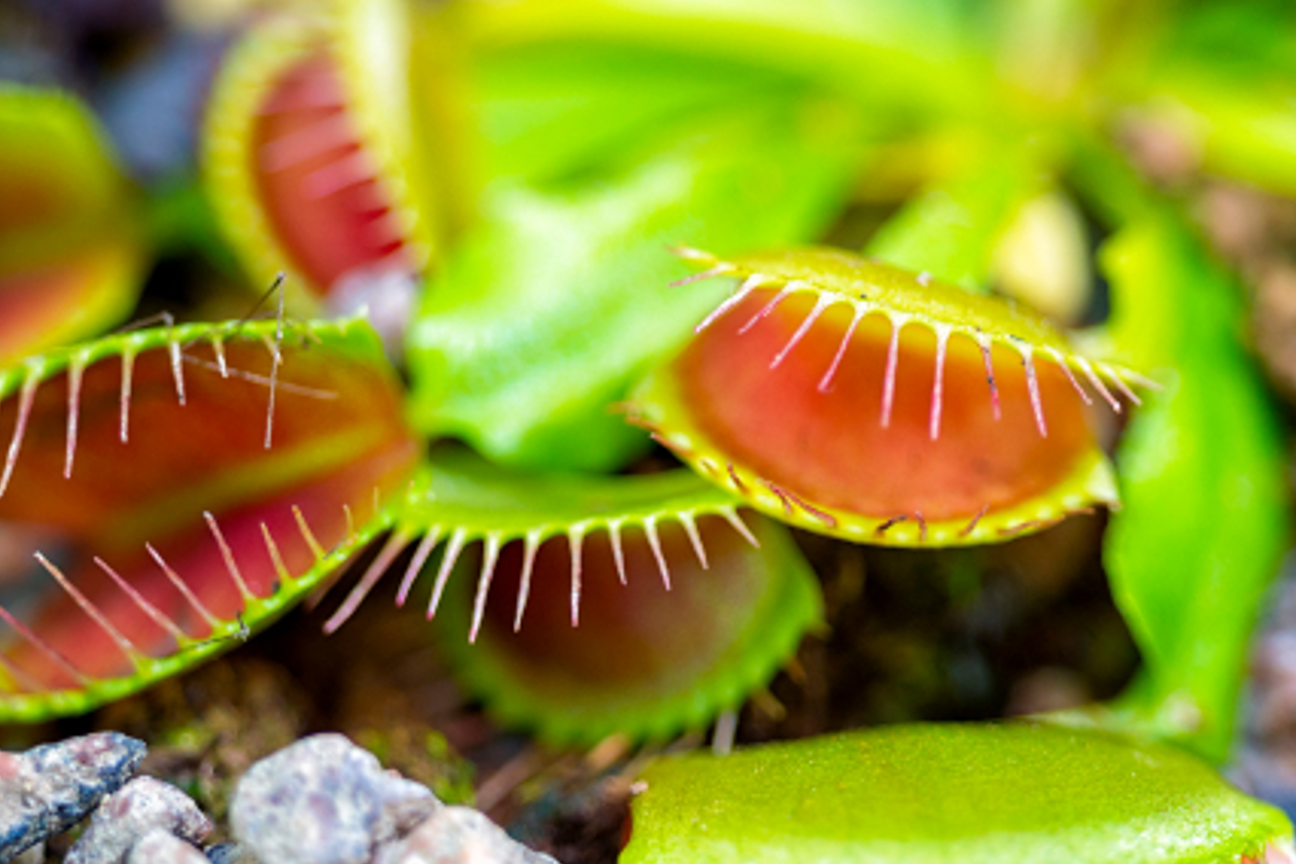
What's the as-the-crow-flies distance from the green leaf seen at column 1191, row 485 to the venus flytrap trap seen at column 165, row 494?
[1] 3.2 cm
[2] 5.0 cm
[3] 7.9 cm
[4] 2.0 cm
2
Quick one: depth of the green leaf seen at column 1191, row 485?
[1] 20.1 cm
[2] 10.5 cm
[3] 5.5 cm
2
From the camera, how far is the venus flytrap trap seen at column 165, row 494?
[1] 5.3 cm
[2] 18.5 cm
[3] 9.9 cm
3
